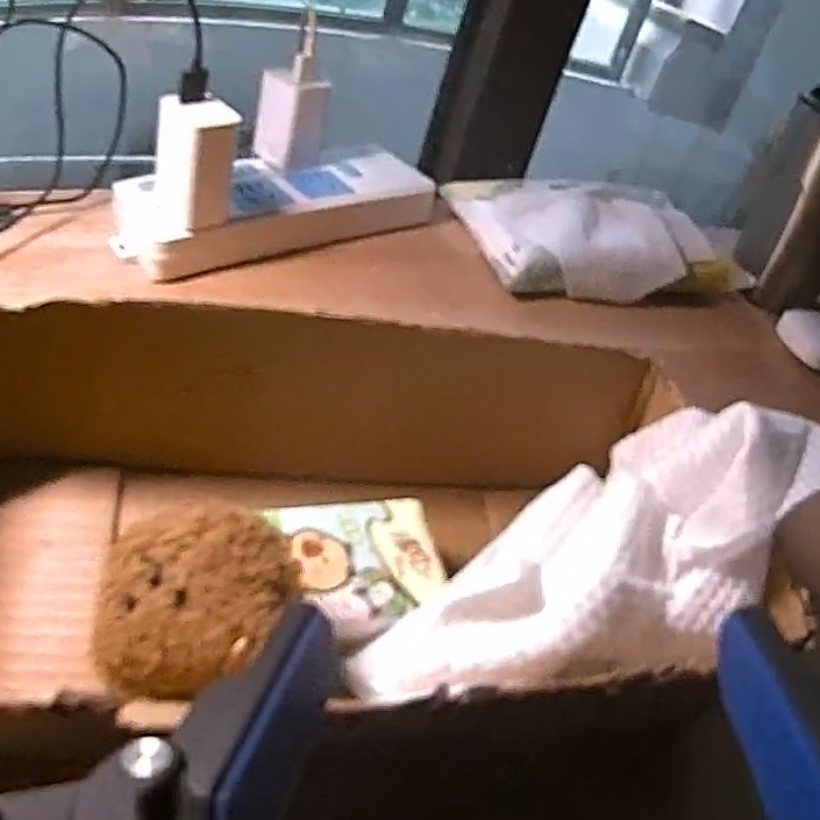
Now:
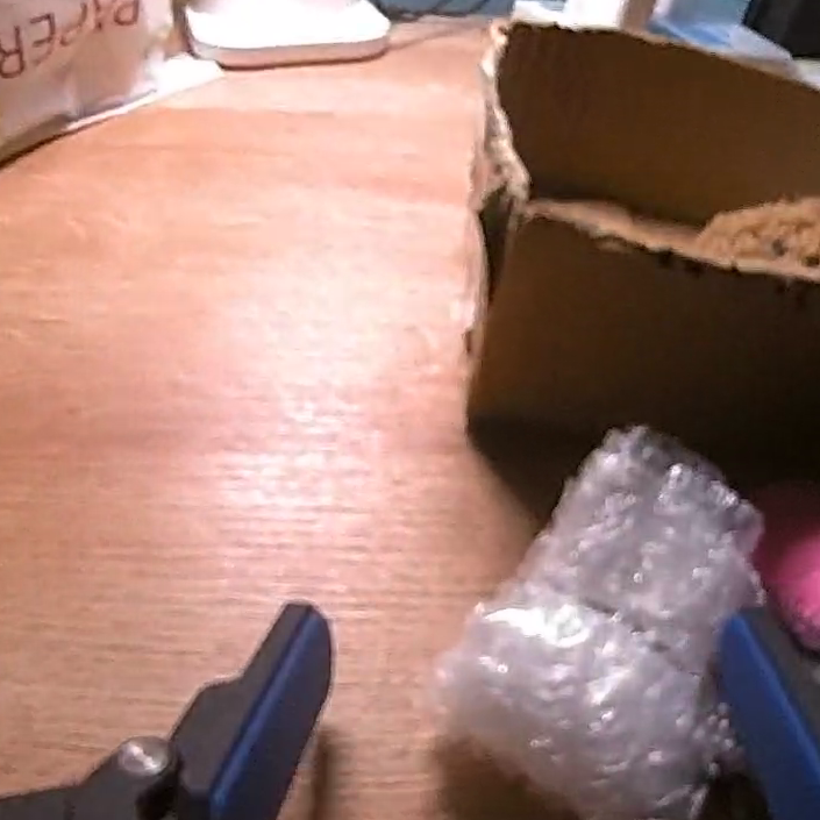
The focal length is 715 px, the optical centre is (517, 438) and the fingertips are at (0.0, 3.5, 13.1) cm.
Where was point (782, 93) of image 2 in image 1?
[250, 331]
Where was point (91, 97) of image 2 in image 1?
out of view
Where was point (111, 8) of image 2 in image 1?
out of view
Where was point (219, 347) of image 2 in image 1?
out of view
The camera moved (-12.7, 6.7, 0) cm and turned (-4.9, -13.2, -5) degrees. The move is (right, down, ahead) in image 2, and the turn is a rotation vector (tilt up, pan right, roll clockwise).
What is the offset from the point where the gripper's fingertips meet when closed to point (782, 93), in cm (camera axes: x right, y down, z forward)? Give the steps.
Same point in image 1: (250, 331)
Lens distortion: too large to triangulate
Estimated depth ≈ 22.9 cm
Right of the camera ≈ 9.8 cm
Down from the camera ≈ -12.7 cm
From the fingertips = (right, down, depth) - fingertips = (9.8, -12.7, 22.9) - (0.0, 3.5, 13.1) = (9.8, -16.2, 9.8) cm
Between the fingers? no
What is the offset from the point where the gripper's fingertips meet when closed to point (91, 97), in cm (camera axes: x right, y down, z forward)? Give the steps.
Same point in image 1: out of view, so can't triangulate
Estimated depth ≈ 22.9 cm
Right of the camera ≈ -17.4 cm
Down from the camera ≈ -13.9 cm
From the fingertips = (right, down, depth) - fingertips = (-17.4, -13.9, 22.9) - (0.0, 3.5, 13.1) = (-17.4, -17.4, 9.8) cm
Between the fingers? no
